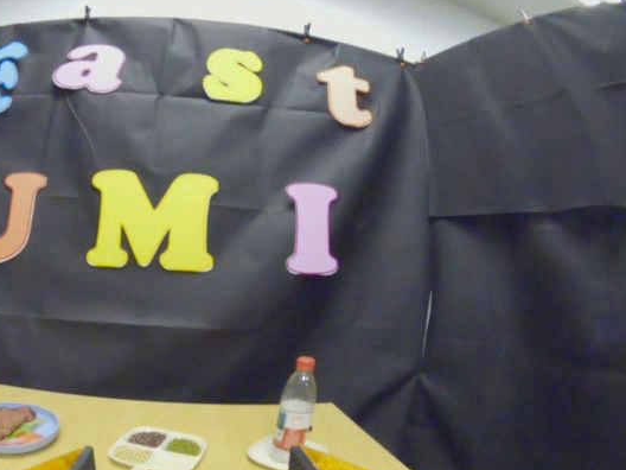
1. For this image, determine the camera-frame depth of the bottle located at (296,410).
58.5 cm.
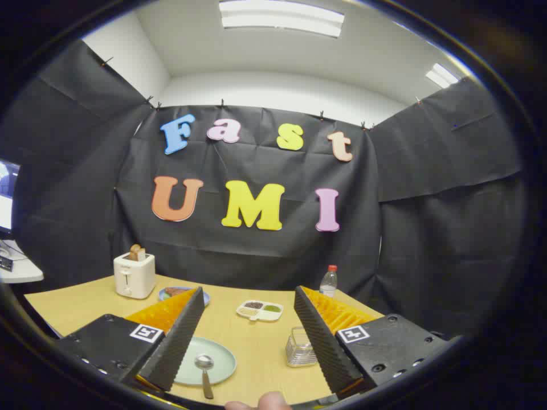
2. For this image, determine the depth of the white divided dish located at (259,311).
55.0 cm.
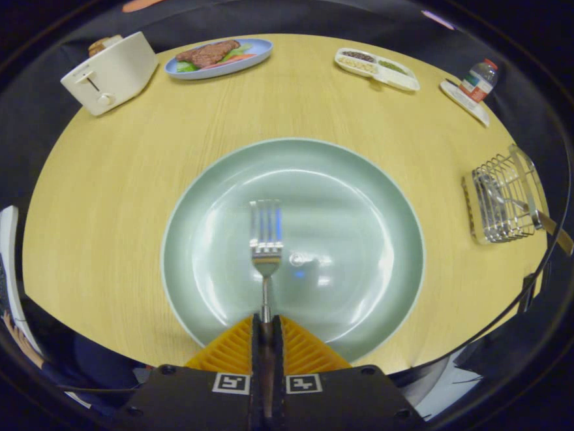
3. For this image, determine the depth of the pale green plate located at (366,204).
17.3 cm.
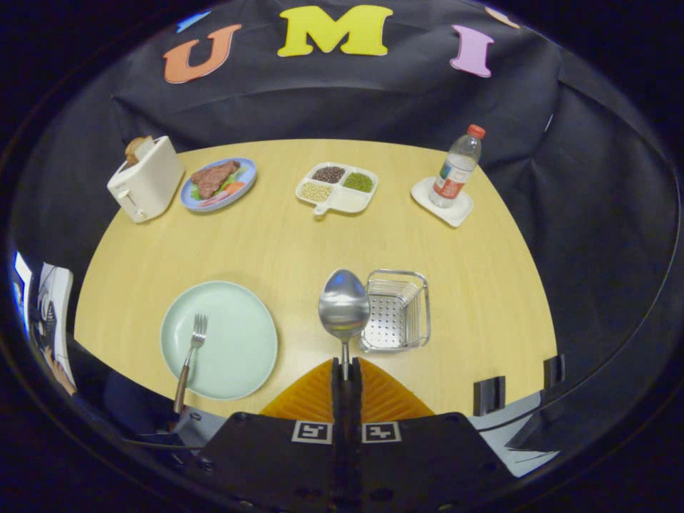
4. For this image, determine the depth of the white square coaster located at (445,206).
46.0 cm.
